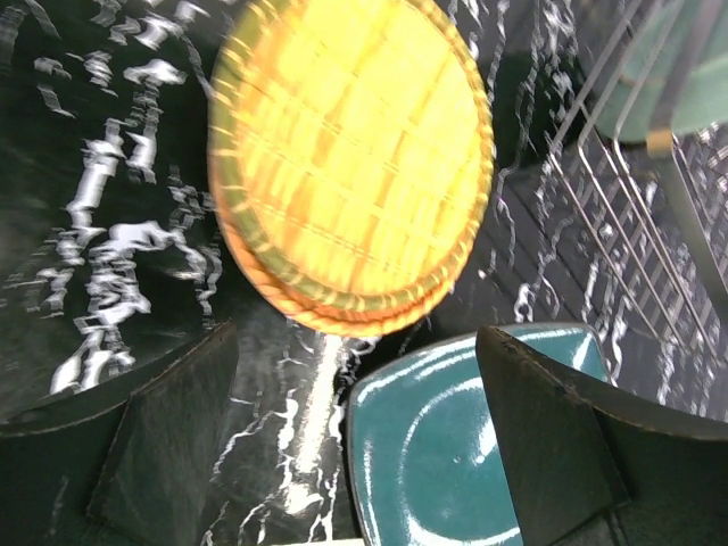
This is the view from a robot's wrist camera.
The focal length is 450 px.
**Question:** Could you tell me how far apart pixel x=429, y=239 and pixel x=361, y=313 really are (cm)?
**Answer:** Roughly 6.4 centimetres.

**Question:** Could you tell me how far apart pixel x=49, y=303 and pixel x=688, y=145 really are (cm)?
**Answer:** Roughly 66.3 centimetres.

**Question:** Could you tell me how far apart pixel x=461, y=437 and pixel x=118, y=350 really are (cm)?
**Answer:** Roughly 22.5 centimetres.

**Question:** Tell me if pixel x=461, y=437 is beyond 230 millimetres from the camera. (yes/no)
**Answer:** Yes

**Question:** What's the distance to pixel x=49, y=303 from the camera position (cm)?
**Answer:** Approximately 18.8 centimetres.

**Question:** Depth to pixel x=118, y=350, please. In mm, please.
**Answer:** It's about 204 millimetres away.

